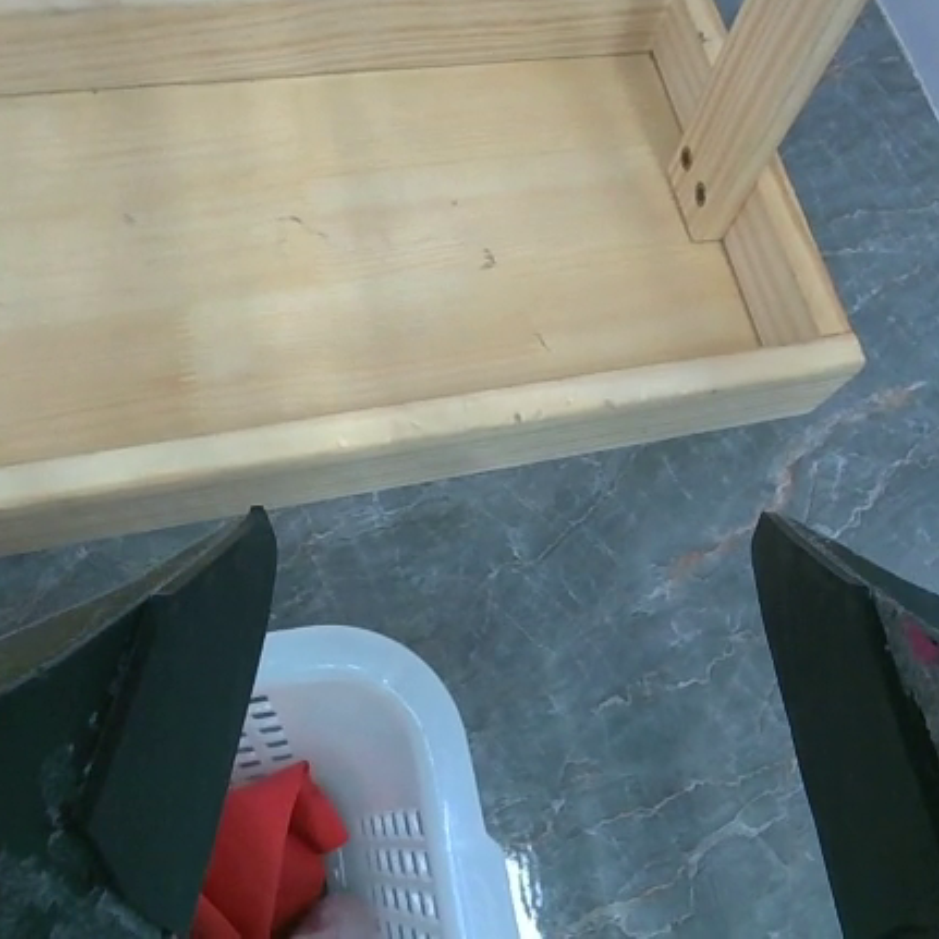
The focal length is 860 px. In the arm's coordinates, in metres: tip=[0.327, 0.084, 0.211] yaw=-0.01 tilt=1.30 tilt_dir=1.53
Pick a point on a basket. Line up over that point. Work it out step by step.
Basket: at (347, 700)
Spot straight below the gripper: (449, 687)
Offset right in the picture ≈ -0.033 m
Offset up in the picture ≈ -0.016 m
Picture right, in the arm's axes = (cos(yaw), sin(yaw)) = (cos(-0.01), sin(-0.01)) = (1.000, -0.010)
Picture up, in the arm's axes = (-sin(yaw), cos(yaw)) = (0.010, 1.000)
Move = offset right * picture right + offset up * picture up = -0.033 * (1.000, -0.010) + (-0.016) * (0.010, 1.000) = (-0.033, -0.016) m
Target = tip + move = (0.327, 0.084) + (-0.033, -0.016) = (0.294, 0.068) m
Length of the move = sqrt((-0.033)^2 + (-0.016)^2) = 0.037 m
Lined up before the move (within 0.02 m)? 0.037 >= 0.02, so no
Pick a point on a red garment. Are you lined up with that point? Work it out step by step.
Red garment: at (279, 828)
Spot straight below the gripper: (449, 687)
Offset right in the picture ≈ -0.054 m
Offset up in the picture ≈ -0.050 m
Picture right, in the arm's axes = (cos(yaw), sin(yaw)) = (cos(-0.01), sin(-0.01)) = (1.000, -0.010)
Picture up, in the arm's axes = (-sin(yaw), cos(yaw)) = (0.010, 1.000)
Move = offset right * picture right + offset up * picture up = -0.054 * (1.000, -0.010) + (-0.050) * (0.010, 1.000) = (-0.054, -0.049) m
Target = tip + move = (0.327, 0.084) + (-0.054, -0.049) = (0.273, 0.035) m
Length of the move = sqrt((-0.054)^2 + (-0.049)^2) = 0.073 m
Lined up (within 0.02 m)? 0.073 >= 0.02, so no
